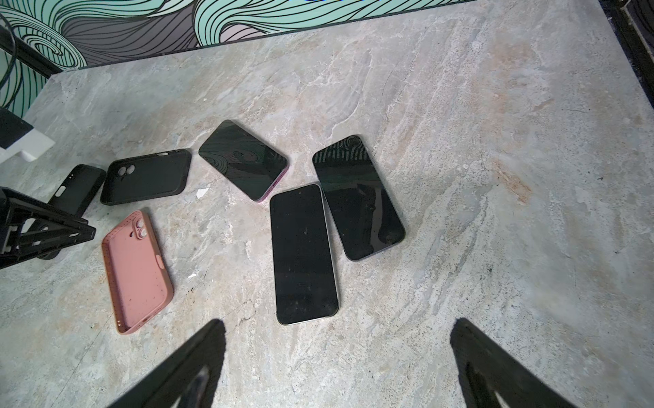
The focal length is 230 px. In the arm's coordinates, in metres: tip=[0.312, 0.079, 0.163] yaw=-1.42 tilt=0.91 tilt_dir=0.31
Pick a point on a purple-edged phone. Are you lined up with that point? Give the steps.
Purple-edged phone: pixel (244, 159)
Where the gripper would land if lowered vertically: (364, 319)
Offset right in the image ≈ -0.163 m
Offset up in the image ≈ 0.199 m
Image right, in the arm's axes = (cos(yaw), sin(yaw)) = (cos(-1.42), sin(-1.42)) = (0.150, -0.989)
Image up, in the arm's axes = (-sin(yaw), cos(yaw)) = (0.989, 0.150)
Move = offset right × image right + offset up × image up = -0.163 × (0.150, -0.989) + 0.199 × (0.989, 0.150) = (0.172, 0.191) m
Target = tip + move = (0.312, 0.079) + (0.172, 0.191) = (0.484, 0.270) m
Distance to move = √(0.172² + 0.191²) = 0.257 m
Lined up (within 0.02 m)? 0.257 ≥ 0.02, so no
